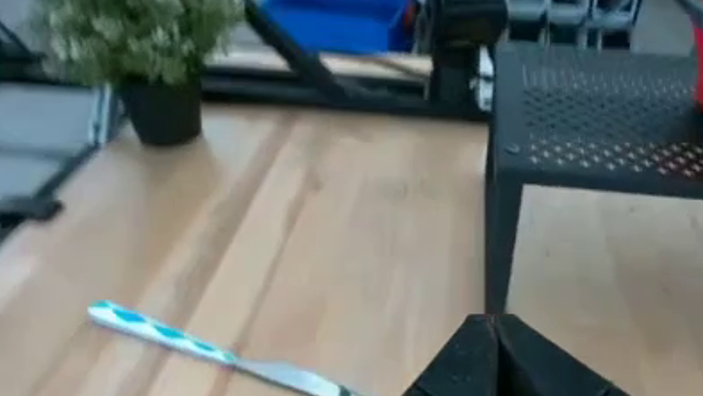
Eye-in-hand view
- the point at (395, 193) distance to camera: 57 centimetres
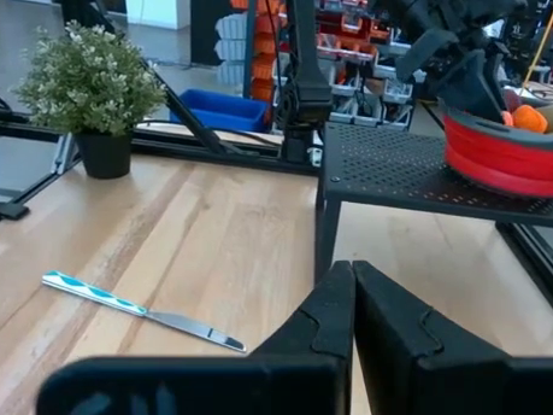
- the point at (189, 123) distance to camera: 69 centimetres
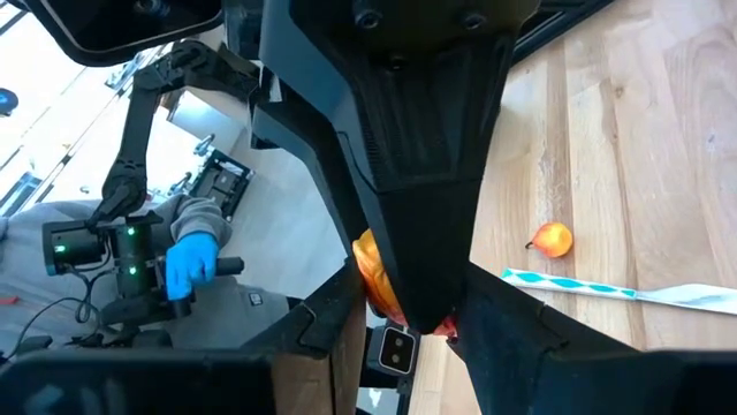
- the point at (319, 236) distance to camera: 310 centimetres
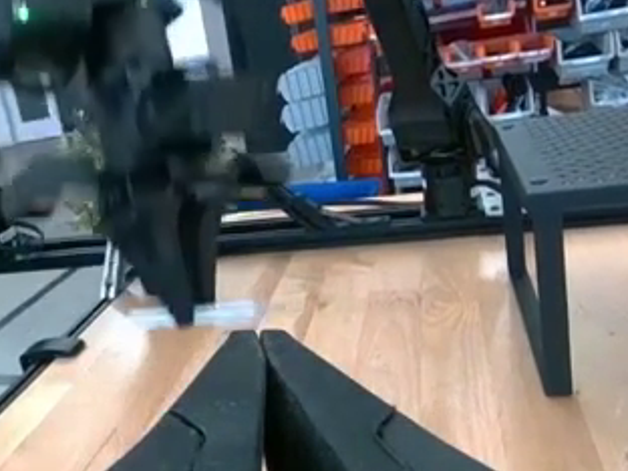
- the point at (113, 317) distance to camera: 65 centimetres
